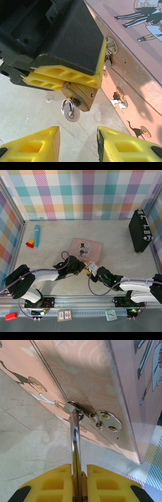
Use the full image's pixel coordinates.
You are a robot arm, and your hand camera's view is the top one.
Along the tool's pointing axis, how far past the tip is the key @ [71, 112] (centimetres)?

about 2.1 centimetres

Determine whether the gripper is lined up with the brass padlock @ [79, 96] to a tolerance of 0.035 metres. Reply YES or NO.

YES

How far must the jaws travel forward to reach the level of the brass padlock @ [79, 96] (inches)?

about 0.9 inches

